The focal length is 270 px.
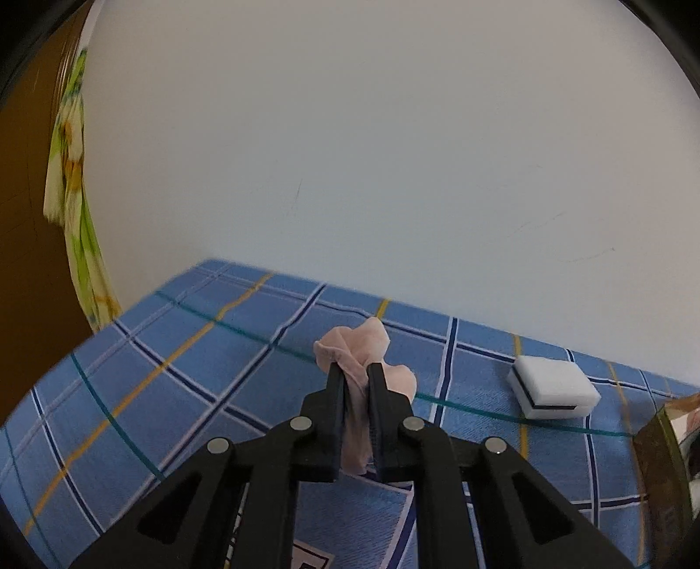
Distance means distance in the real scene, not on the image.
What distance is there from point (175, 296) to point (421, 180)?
0.325 metres

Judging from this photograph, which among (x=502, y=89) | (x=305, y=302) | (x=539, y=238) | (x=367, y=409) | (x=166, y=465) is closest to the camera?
(x=367, y=409)

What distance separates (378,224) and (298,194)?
0.337ft

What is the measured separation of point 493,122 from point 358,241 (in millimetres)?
196

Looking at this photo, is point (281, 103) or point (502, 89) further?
point (281, 103)

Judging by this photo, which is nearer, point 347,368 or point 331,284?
point 347,368

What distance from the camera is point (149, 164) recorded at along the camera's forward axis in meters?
0.364

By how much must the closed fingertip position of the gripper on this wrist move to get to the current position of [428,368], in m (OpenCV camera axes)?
(0.066, 0.027, 0.096)

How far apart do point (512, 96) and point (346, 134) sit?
0.174m

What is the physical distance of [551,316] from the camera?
0.826ft

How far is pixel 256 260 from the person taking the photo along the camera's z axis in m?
0.374

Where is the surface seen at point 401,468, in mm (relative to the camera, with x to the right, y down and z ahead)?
(13, 47, 63)

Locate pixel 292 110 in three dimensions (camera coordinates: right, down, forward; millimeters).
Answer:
(-68, -211, 244)

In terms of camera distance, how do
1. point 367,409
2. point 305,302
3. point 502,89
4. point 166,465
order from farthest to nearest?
point 305,302 > point 502,89 > point 166,465 > point 367,409

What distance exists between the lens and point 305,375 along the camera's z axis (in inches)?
8.43

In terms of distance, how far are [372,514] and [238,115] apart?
423 millimetres

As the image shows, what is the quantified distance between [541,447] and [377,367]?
0.169m

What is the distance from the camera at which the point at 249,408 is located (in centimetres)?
18.0

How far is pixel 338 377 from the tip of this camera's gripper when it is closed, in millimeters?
28

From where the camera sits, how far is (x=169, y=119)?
0.300 m

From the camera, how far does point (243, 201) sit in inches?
12.99

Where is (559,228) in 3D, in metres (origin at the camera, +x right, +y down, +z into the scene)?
(0.206, -0.070, 0.205)

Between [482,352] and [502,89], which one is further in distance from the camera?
[482,352]

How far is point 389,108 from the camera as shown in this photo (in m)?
0.213

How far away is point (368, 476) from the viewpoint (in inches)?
5.69

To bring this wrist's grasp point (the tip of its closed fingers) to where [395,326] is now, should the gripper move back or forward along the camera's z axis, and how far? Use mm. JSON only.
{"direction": "forward", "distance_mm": 142}

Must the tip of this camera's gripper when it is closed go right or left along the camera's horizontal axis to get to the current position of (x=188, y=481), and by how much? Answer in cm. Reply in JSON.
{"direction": "left", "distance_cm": 4.3}
